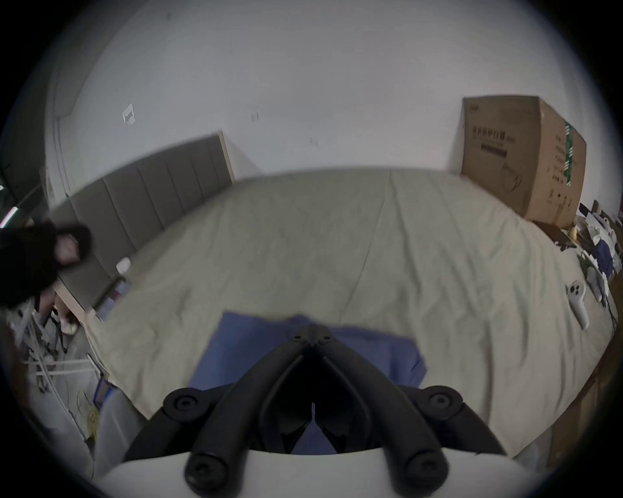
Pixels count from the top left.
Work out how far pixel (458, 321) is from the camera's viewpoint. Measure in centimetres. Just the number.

19.3

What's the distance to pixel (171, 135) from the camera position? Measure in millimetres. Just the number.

1003

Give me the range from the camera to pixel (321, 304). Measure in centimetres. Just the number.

26.3

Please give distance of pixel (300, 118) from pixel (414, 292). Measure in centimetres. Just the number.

105.5

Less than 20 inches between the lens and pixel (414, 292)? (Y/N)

Y.

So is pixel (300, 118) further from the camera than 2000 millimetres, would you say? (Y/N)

N.

